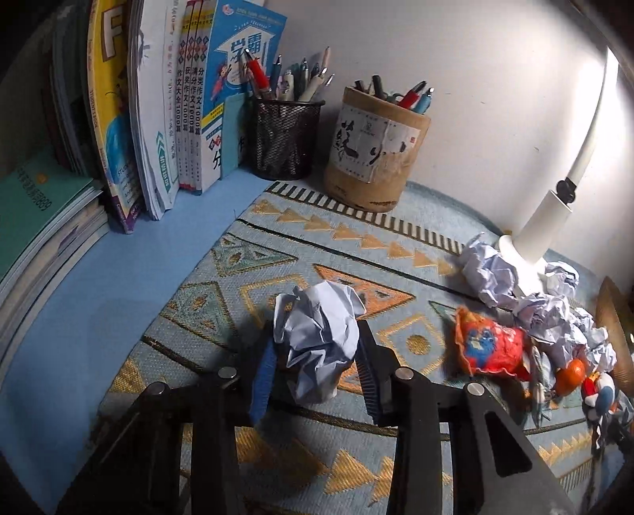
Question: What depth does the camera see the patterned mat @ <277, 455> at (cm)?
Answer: 9.5 cm.

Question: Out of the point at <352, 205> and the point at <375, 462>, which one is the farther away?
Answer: The point at <352, 205>.

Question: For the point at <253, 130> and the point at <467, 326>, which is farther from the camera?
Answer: The point at <253, 130>.

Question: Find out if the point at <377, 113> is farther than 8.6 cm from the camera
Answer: Yes.

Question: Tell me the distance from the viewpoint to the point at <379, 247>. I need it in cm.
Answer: 22.1 cm.

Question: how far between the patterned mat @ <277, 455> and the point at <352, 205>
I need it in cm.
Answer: 23.7 cm.

